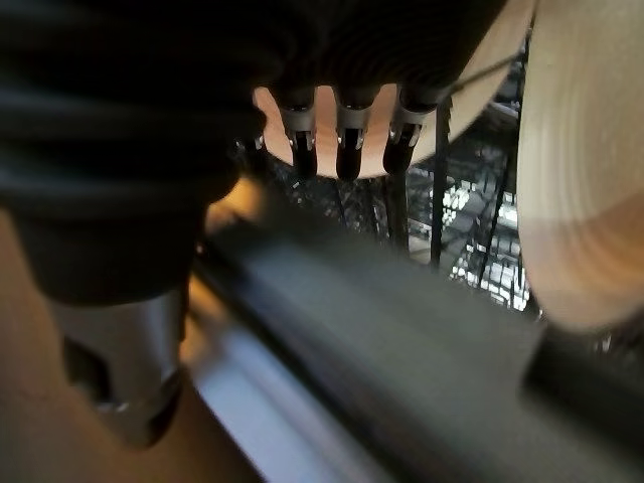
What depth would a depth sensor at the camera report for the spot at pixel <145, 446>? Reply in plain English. Looks like 0.091 m.
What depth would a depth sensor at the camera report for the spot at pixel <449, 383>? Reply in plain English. Looks like 0.079 m.
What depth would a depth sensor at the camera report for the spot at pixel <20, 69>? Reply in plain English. Looks like 0.043 m.
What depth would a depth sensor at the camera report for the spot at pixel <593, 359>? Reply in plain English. Looks like 0.057 m.
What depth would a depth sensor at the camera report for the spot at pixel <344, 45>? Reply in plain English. Looks like 0.067 m.
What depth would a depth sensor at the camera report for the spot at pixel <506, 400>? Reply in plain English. Looks like 0.093 m.
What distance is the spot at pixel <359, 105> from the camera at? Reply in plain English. It's roughly 0.127 m from the lens.
